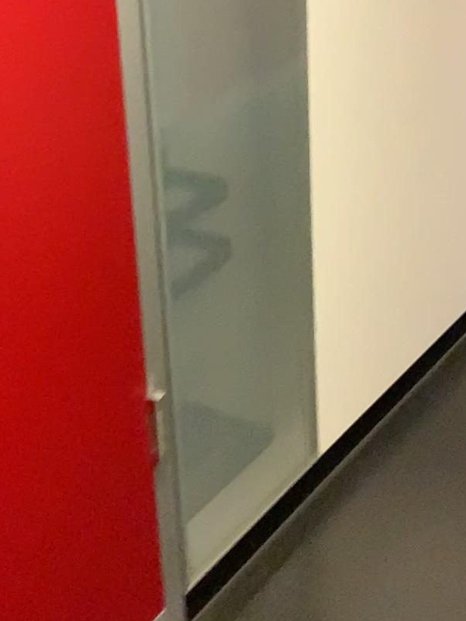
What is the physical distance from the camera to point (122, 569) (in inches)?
78.0

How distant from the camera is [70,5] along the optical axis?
5.15 feet

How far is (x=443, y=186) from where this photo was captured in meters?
2.80

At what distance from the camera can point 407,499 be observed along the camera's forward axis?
2.53 m

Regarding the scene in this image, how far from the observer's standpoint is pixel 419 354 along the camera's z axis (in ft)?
9.56

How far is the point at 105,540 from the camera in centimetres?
192

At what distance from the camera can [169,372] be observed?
6.49 ft

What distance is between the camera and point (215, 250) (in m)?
2.04

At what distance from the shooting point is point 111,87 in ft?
5.54
